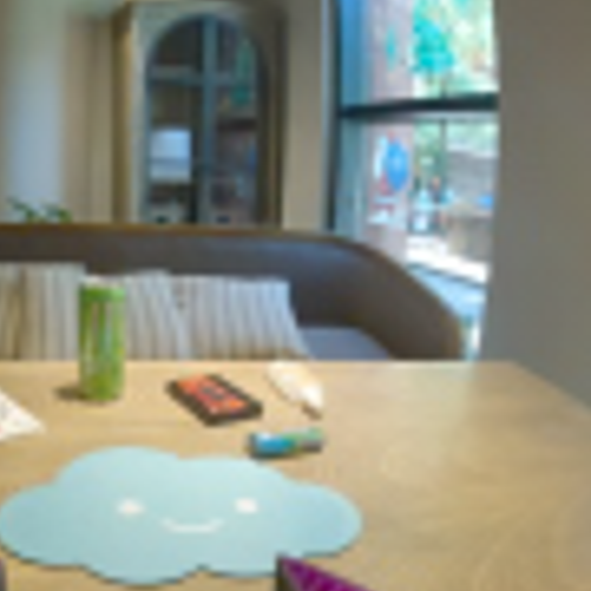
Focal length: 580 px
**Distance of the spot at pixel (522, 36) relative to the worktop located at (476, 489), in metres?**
1.47 metres.

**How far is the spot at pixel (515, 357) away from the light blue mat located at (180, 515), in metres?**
1.38 metres.

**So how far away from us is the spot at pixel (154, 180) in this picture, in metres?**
2.78 metres.

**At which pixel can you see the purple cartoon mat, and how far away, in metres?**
No purple cartoon mat in this image.

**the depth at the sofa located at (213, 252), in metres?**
1.78 metres.

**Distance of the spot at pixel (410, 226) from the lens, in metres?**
2.38 metres.

